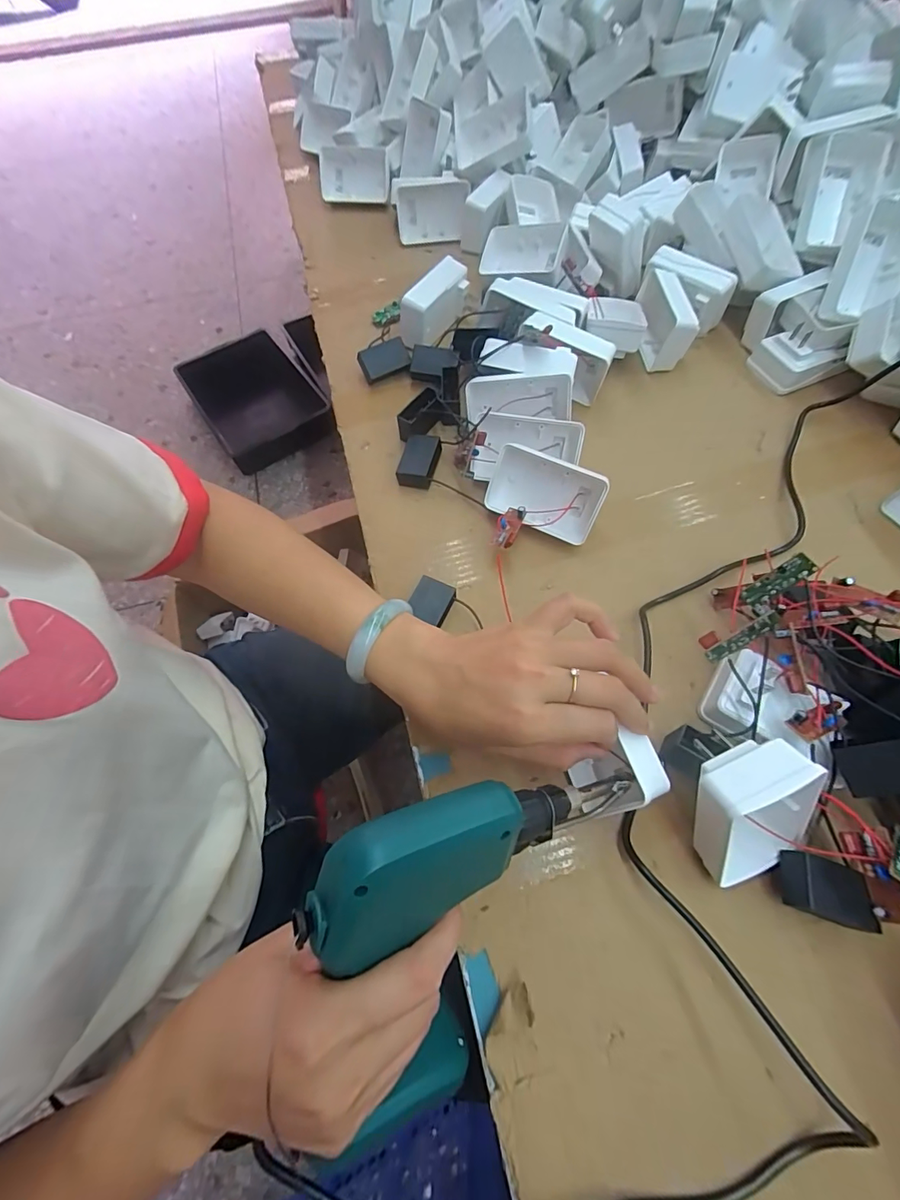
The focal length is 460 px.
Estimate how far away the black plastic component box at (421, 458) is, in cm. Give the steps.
Edges: (427, 434), (410, 488)
True size ~ 5.1 cm
Size in pixels = sqrt((427 - 410)**2 + (488 - 434)**2) = 57 px
Depth = focal length * true size / size in pixels = 460 * 5.1 / 57 = 41.2 cm
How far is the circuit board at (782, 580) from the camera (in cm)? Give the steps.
Edges: (741, 602), (812, 561)
True size ~ 5.5 cm
Size in pixels = sqrt((812 - 741)**2 + (602 - 561)**2) = 82 px
Depth = focal length * true size / size in pixels = 460 * 5.5 / 82 = 30.9 cm
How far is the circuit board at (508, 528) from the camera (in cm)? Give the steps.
Edges: (513, 508), (504, 549)
True size ~ 3.4 cm
Size in pixels = sqrt((513 - 504)**2 + (549 - 508)**2) = 42 px
Depth = focal length * true size / size in pixels = 460 * 3.4 / 42 = 37.2 cm
